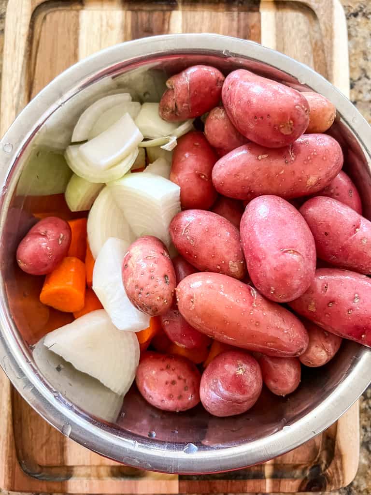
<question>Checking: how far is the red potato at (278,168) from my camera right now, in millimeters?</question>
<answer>About 402 mm.</answer>
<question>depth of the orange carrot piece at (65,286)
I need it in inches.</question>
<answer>About 17.0 in.</answer>
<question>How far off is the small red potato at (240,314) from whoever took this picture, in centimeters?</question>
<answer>About 38.8 cm.</answer>
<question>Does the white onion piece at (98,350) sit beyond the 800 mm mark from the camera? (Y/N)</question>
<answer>N.</answer>
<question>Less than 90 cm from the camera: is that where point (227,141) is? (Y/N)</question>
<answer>Y.</answer>
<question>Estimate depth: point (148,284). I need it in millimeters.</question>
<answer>About 395 mm.</answer>
